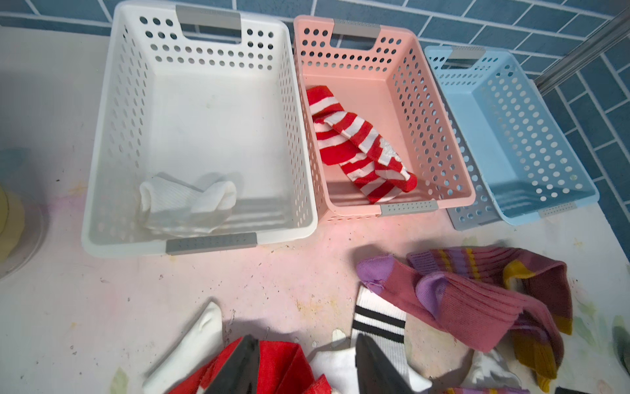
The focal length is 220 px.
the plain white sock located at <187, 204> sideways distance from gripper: 6 inches to the left
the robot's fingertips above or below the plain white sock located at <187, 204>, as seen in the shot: below
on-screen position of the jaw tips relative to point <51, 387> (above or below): above
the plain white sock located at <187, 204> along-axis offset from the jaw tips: 7 inches
